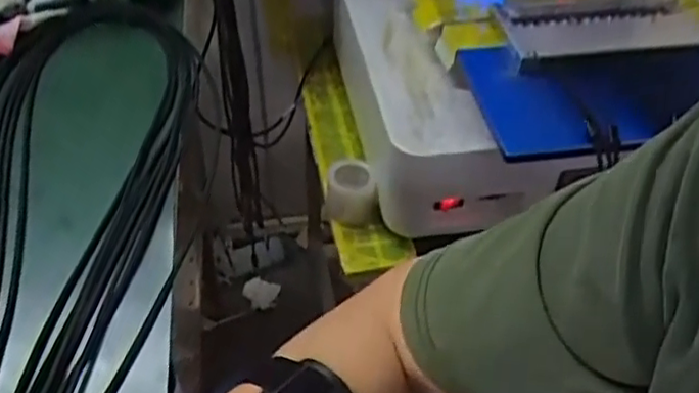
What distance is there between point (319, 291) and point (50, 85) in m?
0.798

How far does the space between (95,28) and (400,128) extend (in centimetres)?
32.3

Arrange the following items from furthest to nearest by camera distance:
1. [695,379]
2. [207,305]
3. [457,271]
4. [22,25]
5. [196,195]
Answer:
1. [207,305]
2. [196,195]
3. [22,25]
4. [457,271]
5. [695,379]

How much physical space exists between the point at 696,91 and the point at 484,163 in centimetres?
32.9

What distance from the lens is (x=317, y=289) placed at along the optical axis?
1326 millimetres

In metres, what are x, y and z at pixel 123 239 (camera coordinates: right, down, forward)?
(-0.161, 0.031, 0.486)

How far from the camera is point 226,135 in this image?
38.45 inches

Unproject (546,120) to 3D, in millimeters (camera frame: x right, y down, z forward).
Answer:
(222, -86, 770)

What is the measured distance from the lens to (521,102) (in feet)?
2.328

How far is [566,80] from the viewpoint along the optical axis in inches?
27.77

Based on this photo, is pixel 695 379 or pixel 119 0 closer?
pixel 695 379

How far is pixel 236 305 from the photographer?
4.404ft

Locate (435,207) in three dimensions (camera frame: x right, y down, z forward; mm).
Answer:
(91, 11, 718)

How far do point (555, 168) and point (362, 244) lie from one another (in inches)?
8.49

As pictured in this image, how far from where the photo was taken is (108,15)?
2.265ft

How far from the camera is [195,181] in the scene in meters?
1.057

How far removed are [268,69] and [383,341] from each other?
2.883 ft

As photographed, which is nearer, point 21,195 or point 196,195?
point 21,195

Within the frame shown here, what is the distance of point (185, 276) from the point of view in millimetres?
1004

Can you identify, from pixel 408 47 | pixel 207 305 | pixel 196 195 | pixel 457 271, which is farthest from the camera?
pixel 207 305

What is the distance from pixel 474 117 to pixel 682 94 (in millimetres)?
291

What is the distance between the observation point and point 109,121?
562 mm

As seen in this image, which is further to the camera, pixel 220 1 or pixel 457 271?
pixel 220 1
